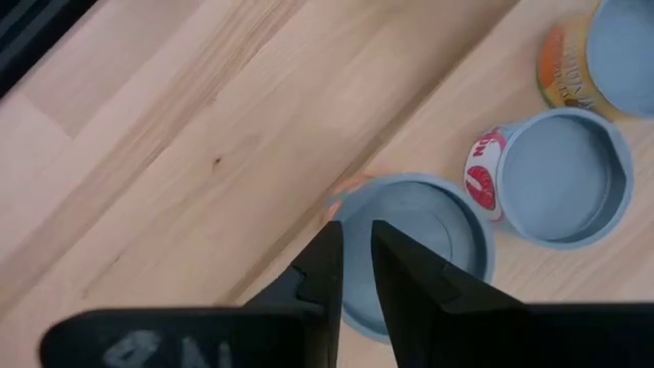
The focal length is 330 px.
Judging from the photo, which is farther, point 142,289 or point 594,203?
point 142,289

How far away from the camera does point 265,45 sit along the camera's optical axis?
214mm

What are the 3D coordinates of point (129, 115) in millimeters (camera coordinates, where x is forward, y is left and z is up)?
(212, 126, 44)

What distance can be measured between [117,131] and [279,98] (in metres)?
0.107

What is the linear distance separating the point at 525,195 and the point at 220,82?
18.6cm

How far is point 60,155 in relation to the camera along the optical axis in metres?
0.212

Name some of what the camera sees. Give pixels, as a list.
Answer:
- orange-print can (419,240)

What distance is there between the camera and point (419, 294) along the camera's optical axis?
6.5 centimetres

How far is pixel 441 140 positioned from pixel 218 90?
0.141 metres

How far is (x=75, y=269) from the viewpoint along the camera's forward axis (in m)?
0.215

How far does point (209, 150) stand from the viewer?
0.215m

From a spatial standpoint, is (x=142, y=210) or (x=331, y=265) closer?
(x=331, y=265)

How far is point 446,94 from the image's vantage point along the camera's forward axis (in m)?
0.177

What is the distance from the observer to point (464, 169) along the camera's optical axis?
0.179m

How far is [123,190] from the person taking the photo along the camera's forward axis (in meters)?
0.214

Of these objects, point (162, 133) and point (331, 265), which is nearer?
point (331, 265)

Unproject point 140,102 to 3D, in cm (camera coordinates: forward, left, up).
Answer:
(21.2, 11.9, 5.2)

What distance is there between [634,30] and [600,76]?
0.080 feet
